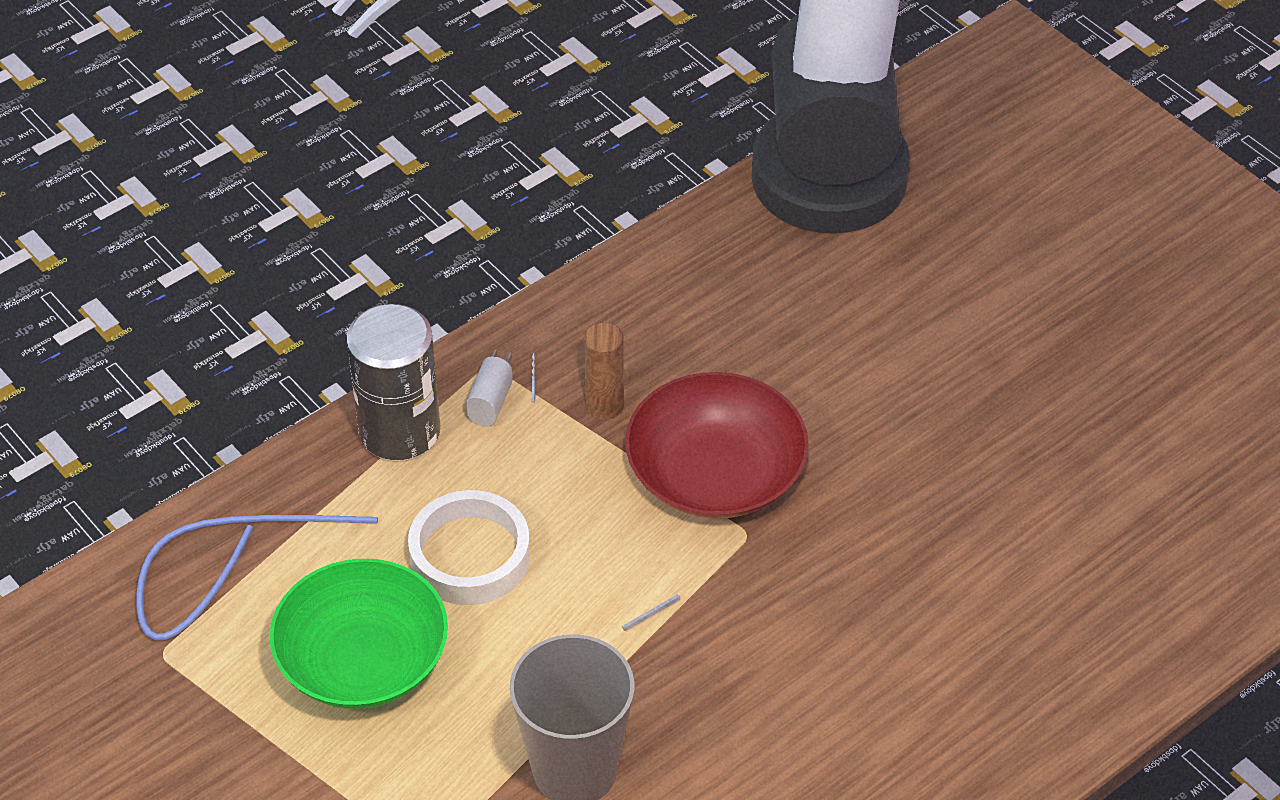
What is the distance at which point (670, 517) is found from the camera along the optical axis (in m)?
2.089

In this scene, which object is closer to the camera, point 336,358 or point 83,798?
point 83,798

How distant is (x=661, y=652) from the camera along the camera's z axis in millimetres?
2008

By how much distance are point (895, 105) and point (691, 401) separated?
0.309m

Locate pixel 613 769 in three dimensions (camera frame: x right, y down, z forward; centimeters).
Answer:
(-1.9, 26.6, 190.5)

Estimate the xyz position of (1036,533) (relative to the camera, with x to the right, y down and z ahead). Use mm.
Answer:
(311, 105, 2081)

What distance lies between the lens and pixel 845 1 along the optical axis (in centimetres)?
212.3

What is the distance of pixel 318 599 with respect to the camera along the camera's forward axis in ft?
6.606

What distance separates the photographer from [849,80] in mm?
2187

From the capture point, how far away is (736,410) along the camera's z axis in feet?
7.025

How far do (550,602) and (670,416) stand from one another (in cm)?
19.7

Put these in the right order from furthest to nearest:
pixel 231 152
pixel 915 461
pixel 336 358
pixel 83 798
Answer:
pixel 231 152
pixel 336 358
pixel 915 461
pixel 83 798

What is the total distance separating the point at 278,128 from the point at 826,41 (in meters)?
1.481

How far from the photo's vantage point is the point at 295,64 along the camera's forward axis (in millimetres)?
3578

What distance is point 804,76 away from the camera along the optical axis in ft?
7.229

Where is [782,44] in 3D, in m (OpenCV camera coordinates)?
(0.121, -0.303, 2.256)

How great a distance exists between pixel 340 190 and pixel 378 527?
1404mm

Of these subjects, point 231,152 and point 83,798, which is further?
point 231,152

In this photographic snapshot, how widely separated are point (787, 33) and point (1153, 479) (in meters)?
0.492

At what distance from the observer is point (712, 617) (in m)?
2.029

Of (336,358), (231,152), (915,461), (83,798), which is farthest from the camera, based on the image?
(231,152)

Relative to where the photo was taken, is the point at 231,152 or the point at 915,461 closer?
the point at 915,461

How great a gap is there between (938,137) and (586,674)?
2.295 ft
